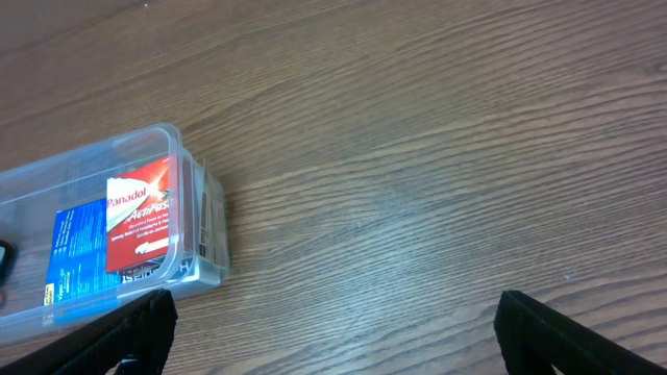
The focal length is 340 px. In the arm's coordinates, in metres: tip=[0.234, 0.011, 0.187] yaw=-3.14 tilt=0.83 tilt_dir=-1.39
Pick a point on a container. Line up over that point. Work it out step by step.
Container: at (56, 183)
Spot straight below the gripper: (379, 319)
Offset right in the image ≈ -0.290 m
Offset up in the image ≈ 0.115 m
Image right, in the arm's axes = (cos(yaw), sin(yaw)) = (cos(-3.14), sin(-3.14)) = (-1.000, -0.002)
Image up, in the arm's axes = (-sin(yaw), cos(yaw)) = (0.002, -1.000)
Move = offset right · image right + offset up · image up = -0.290 · (-1.000, -0.002) + 0.115 · (0.002, -1.000) = (0.290, -0.114) m
Target = tip + move = (0.234, 0.011) + (0.290, -0.114) = (0.524, -0.103) m
Distance to move = √(0.290² + (-0.114)²) = 0.312 m
Lined up already (within 0.02 m)? 0.312 ≥ 0.02, so no
